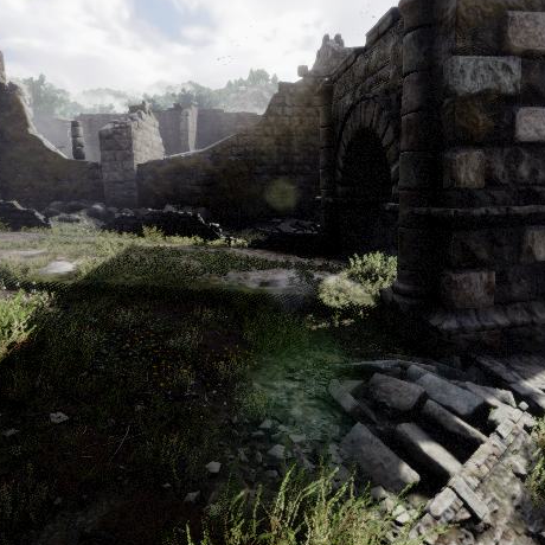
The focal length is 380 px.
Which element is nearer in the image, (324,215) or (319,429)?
(319,429)

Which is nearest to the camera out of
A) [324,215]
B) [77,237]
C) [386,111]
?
[386,111]

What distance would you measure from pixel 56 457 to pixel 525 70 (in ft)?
24.0

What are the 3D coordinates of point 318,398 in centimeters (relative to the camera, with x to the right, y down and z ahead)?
(55, 149, 470)

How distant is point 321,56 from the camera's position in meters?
18.4

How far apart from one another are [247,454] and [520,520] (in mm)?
2263

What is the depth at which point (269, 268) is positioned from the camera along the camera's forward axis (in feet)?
28.5

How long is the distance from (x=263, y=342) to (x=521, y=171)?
4.73 metres

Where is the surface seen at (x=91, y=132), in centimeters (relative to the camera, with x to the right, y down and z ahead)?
(-1643, -1289, 3401)

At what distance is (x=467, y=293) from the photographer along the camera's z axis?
5851 millimetres

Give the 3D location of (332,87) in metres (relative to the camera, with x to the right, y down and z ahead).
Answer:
(1.79, -5.57, 10.80)

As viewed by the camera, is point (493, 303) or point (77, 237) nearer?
point (493, 303)

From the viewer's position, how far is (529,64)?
5.22 meters

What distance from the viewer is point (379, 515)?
3.28 m

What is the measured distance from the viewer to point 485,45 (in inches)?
200

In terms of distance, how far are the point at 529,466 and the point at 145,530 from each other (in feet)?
10.8

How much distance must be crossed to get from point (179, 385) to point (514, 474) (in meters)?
3.38

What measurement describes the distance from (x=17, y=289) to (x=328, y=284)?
5.67 m

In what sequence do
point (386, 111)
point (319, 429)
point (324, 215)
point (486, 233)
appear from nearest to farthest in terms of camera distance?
1. point (319, 429)
2. point (486, 233)
3. point (386, 111)
4. point (324, 215)

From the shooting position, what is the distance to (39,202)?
53.5 ft

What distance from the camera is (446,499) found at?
9.80 feet

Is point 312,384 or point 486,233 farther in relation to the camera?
point 486,233

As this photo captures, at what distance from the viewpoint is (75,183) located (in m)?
16.0
